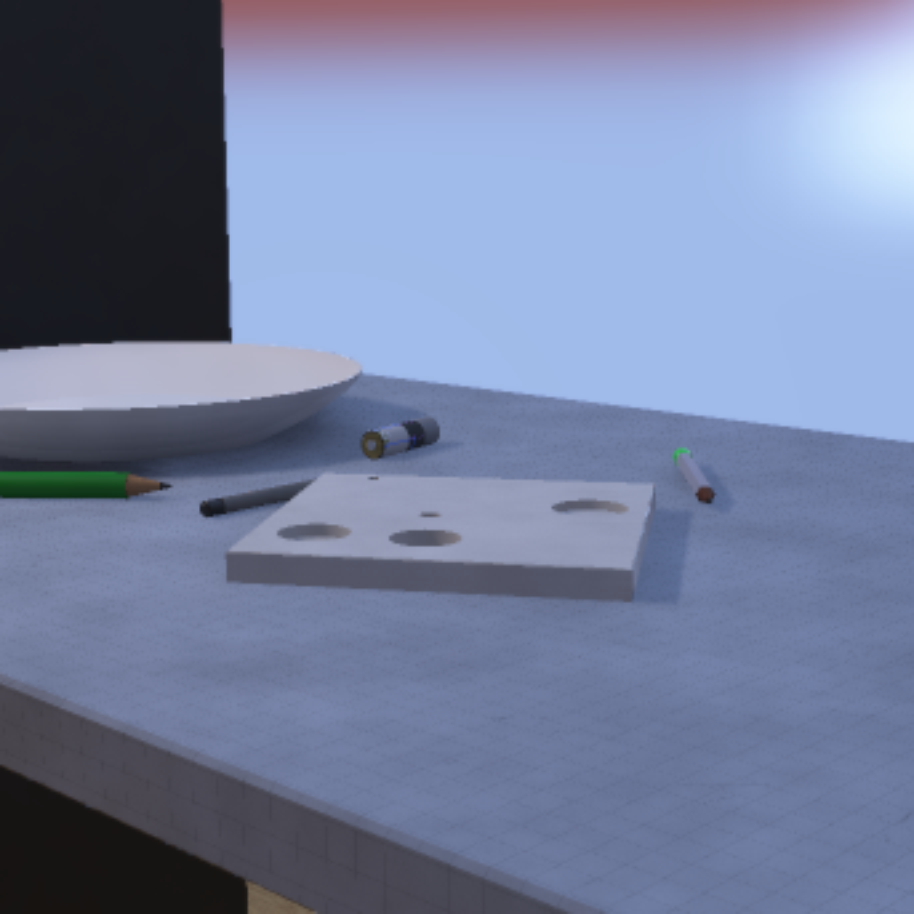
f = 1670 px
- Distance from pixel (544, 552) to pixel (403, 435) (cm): 25
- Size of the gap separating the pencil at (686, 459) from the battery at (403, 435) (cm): 12
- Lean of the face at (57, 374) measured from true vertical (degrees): 54
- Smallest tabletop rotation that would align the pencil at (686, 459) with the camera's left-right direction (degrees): 89
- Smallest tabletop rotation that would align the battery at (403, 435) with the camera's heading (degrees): 33
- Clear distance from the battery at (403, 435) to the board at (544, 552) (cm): 9
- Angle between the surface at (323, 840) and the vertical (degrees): 0
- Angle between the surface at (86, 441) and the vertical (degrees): 57
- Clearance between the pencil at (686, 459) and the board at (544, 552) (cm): 2
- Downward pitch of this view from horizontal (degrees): 11
